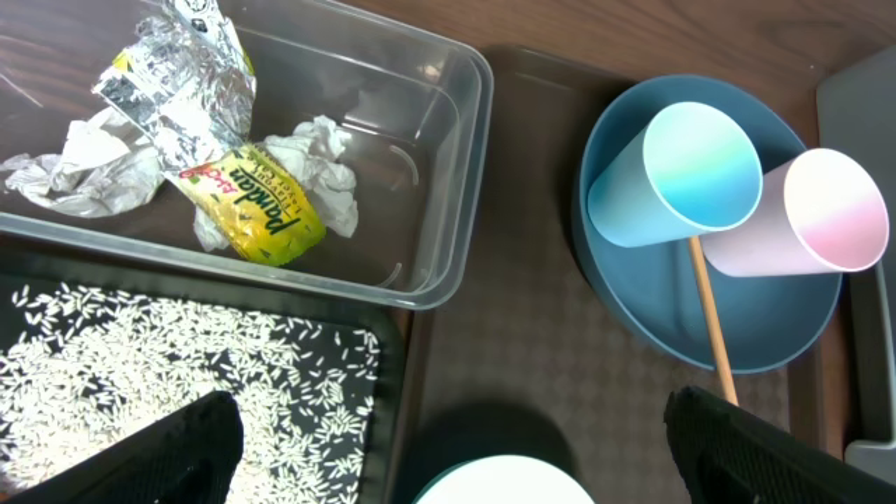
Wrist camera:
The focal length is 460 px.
If the pink cup switched sides relative to the gripper, would it end up on the camera's left?
a. no b. yes
-> b
Counting everything to the gripper's left as seen by the camera, is the pink cup one of the things counted?
a. yes b. no
-> b
If the camera pans left, will the pale blue bowl at (776, 308) drift toward the middle of the frame?
a. yes b. no
-> b
